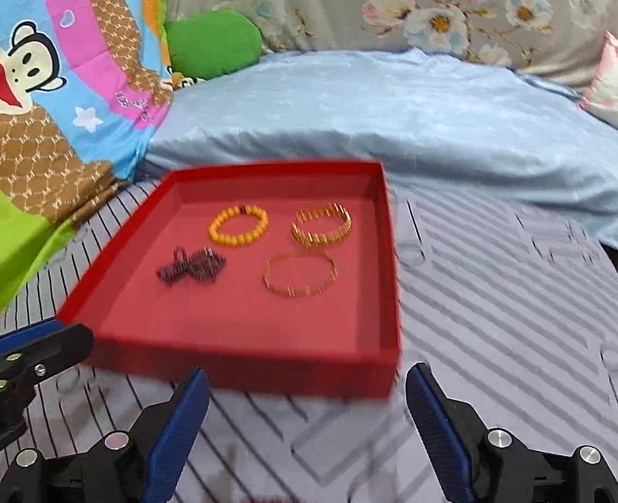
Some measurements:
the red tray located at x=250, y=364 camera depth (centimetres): 17.0
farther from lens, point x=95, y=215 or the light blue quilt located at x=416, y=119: light blue quilt located at x=416, y=119
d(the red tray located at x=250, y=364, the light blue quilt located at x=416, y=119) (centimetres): 46.6
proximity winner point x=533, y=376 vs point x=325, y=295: point x=533, y=376
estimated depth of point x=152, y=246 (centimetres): 33.2
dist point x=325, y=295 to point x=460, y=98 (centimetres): 59.7
